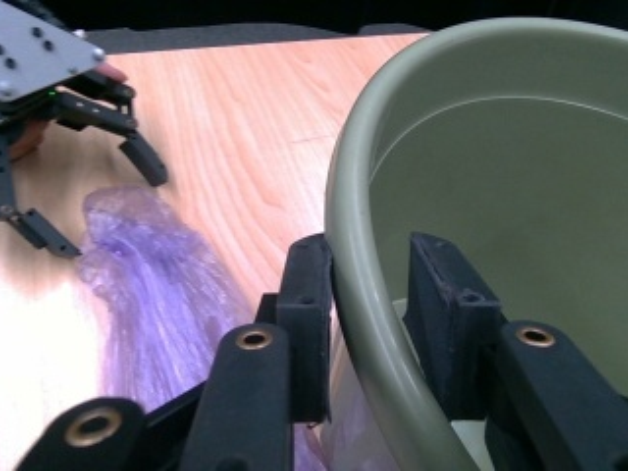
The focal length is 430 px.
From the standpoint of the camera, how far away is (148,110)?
38.3 cm

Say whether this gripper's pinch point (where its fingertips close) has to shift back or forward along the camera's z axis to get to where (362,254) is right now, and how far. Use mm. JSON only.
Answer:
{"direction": "back", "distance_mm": 23}

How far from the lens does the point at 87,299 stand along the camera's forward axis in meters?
0.277

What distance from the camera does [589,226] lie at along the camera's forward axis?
207 mm

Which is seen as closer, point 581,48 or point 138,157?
point 581,48

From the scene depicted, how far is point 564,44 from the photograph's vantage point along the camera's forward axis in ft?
0.541

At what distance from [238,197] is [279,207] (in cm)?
3.3

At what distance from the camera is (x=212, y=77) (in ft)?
1.381

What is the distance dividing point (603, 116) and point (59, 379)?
12.33 inches

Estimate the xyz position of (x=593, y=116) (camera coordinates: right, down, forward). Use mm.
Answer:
(126, -53, 185)

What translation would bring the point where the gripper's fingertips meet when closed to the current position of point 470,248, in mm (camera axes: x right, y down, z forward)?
(67, -2, 106)

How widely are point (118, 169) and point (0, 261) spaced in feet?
0.337

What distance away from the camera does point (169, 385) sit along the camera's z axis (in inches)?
9.96

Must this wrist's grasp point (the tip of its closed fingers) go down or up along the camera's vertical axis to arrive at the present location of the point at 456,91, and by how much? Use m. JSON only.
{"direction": "up", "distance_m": 0.067}

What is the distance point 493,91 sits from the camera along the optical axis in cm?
17.6

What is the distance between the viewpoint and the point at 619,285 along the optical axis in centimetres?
20.6

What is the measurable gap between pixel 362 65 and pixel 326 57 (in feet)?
0.131

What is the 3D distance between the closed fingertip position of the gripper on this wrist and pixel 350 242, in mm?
24

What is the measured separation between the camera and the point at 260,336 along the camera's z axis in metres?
0.069

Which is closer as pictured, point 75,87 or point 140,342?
point 140,342

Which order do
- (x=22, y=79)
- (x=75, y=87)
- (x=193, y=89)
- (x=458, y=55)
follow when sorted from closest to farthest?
(x=458, y=55), (x=22, y=79), (x=75, y=87), (x=193, y=89)

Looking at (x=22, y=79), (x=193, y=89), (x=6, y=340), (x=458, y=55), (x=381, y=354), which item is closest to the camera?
(x=381, y=354)

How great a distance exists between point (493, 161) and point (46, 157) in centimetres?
32.6

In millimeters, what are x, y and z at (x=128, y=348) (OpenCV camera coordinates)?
(-113, 69, 263)

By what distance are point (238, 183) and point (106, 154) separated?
0.354ft

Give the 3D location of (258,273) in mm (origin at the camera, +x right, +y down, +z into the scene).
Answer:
(-39, 27, 304)

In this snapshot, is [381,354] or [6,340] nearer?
[381,354]
